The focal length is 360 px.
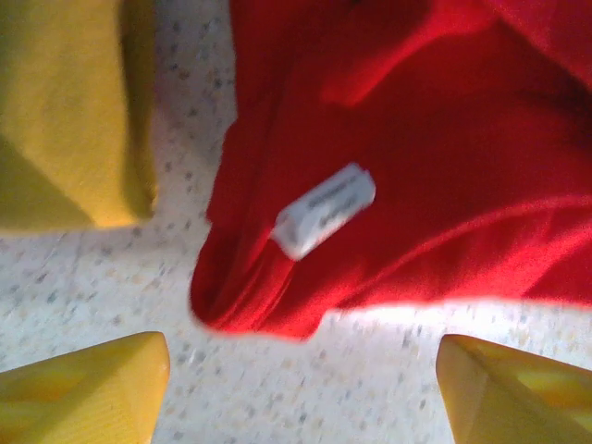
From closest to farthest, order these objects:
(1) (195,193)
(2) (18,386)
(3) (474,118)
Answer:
(2) (18,386) → (3) (474,118) → (1) (195,193)

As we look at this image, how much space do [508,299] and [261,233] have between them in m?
0.085

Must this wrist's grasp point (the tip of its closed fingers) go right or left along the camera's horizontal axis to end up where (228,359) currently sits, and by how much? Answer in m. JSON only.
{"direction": "left", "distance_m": 0.027}

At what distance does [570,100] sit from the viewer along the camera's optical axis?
89 mm

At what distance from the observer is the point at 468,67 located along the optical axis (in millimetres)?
89

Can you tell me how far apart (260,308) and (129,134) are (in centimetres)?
5.1

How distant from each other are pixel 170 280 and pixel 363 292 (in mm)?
71

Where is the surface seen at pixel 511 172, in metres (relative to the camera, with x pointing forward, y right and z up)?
(0.085, 0.052, 0.012)

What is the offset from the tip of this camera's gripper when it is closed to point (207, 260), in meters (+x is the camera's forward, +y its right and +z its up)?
(0.003, -0.025, 0.024)

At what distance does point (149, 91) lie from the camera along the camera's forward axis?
9.3 centimetres

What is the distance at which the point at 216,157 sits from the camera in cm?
11.6

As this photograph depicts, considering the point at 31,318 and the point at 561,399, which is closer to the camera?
the point at 561,399

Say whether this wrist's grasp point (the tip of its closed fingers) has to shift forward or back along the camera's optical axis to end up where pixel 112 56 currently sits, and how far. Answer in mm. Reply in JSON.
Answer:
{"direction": "back", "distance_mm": 21}

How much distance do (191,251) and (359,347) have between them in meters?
0.069

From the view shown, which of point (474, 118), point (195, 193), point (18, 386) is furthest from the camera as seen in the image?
point (195, 193)

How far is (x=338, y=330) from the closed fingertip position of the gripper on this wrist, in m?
0.039

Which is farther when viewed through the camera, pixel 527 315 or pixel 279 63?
pixel 527 315

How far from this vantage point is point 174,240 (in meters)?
0.124

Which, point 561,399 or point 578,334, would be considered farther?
point 578,334

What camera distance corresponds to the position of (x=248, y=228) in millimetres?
86

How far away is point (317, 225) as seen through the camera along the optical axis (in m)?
0.082

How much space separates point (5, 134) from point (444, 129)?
9.8 centimetres

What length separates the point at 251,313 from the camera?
8.7cm

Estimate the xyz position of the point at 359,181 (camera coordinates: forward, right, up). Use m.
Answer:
(0.088, 0.015, 0.010)

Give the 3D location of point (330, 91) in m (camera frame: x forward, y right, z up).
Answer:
(0.086, 0.008, 0.031)

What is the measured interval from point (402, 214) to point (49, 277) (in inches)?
4.99

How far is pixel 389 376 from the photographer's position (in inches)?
5.23
